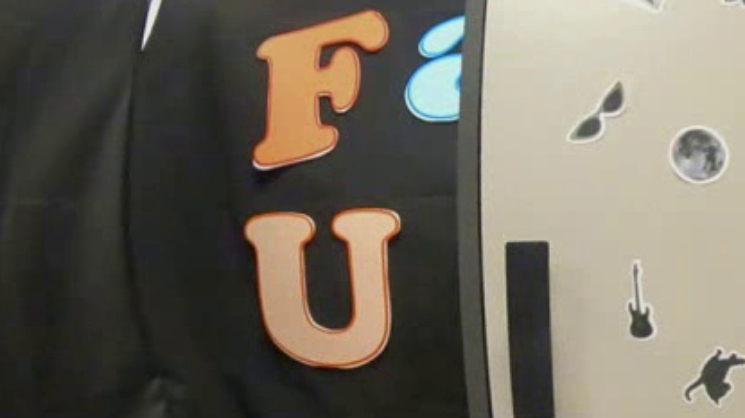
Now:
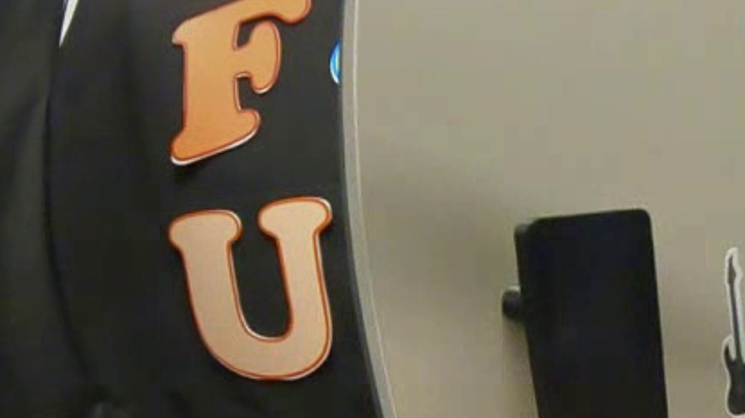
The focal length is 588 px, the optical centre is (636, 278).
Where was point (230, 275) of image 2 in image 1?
[300, 271]
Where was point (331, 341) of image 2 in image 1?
[388, 336]
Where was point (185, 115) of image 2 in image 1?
[268, 125]
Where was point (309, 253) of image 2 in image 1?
[377, 257]
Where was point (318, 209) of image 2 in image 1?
[389, 219]
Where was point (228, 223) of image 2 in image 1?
[303, 225]
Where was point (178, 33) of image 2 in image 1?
[262, 48]
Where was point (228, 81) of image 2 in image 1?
[310, 98]
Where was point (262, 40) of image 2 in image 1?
[343, 64]
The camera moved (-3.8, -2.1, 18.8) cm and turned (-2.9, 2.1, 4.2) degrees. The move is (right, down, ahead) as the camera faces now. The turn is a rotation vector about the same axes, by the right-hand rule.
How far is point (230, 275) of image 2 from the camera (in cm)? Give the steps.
Match in image 1: (300, 271)
Lens distortion: too large to triangulate
Estimated depth ≈ 62.7 cm
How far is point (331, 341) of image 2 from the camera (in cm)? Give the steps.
Match in image 1: (388, 336)
Lens distortion: too large to triangulate
Estimated depth ≈ 65.8 cm
